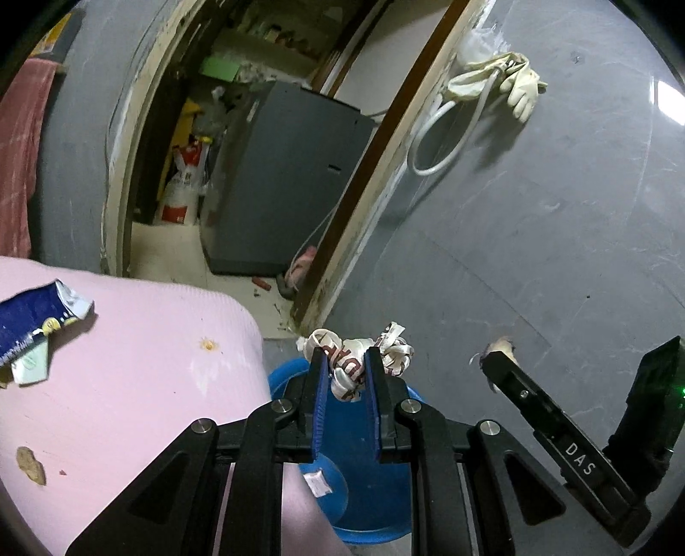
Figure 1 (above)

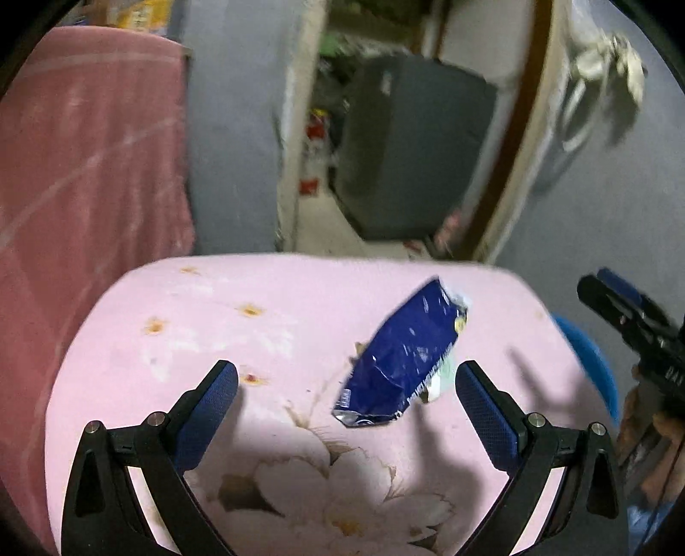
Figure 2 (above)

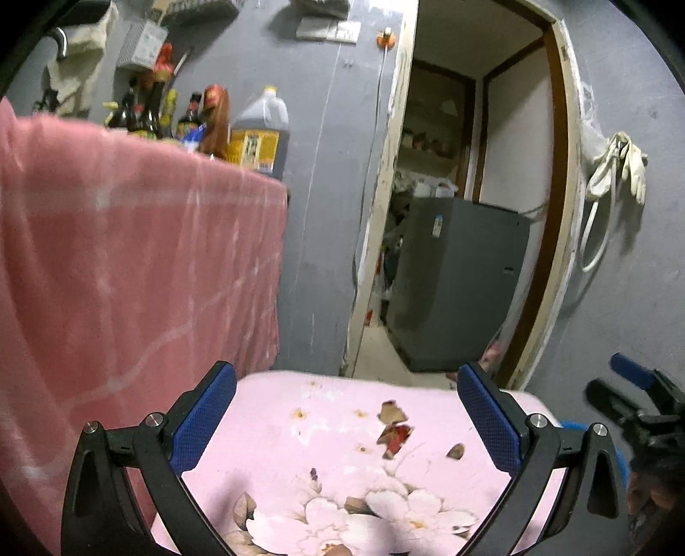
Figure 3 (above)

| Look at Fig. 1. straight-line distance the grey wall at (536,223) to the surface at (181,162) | 1.561 m |
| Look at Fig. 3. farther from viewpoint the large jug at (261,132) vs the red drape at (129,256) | The large jug |
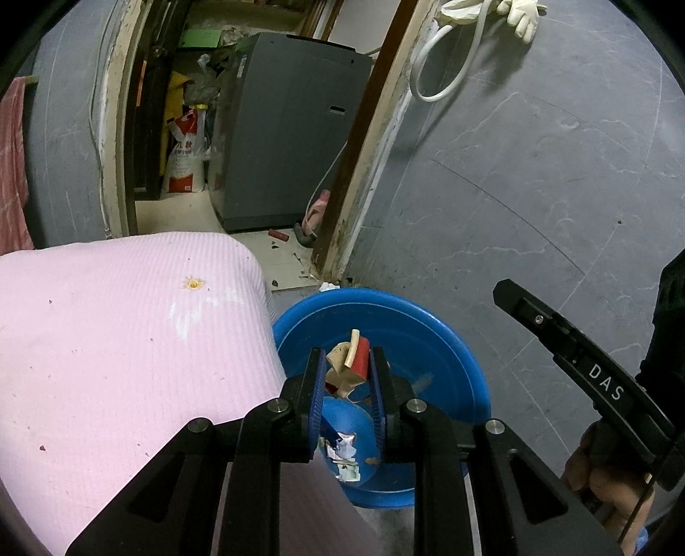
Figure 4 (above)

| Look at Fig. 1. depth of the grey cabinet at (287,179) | 0.968 m |
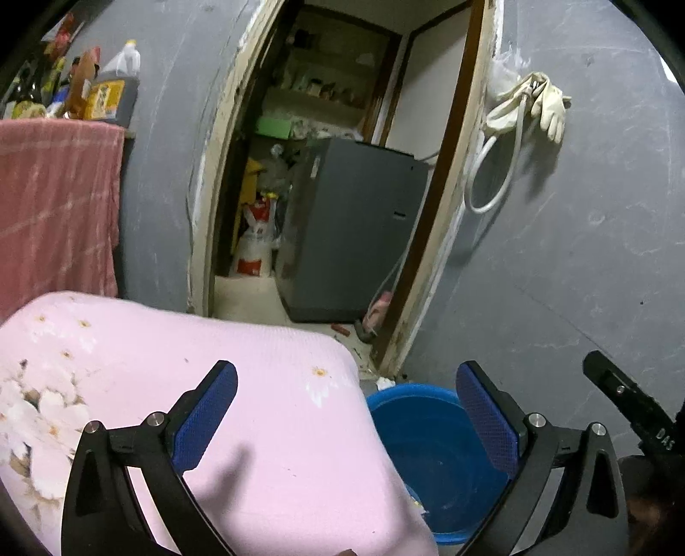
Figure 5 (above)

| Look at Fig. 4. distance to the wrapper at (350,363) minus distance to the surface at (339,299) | -0.224 m |
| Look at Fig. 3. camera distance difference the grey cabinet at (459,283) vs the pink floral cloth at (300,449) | 0.884 m |
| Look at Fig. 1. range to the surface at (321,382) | 0.093 m |
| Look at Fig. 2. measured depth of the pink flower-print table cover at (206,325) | 0.152 m |
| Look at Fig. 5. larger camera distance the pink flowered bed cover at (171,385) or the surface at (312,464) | The pink flowered bed cover at (171,385) |
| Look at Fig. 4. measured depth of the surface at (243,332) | 0.152 m |
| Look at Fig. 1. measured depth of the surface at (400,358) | 0.139 m |
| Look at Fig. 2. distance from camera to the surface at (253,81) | 0.368 m |
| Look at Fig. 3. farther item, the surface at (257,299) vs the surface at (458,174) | The surface at (458,174) |
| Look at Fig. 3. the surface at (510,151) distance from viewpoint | 1.229 m |
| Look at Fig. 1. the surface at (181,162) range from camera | 1.104 m |
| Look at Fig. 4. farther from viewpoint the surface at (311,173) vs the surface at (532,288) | The surface at (311,173) |
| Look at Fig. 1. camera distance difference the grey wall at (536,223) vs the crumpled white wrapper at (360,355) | 0.371 m |
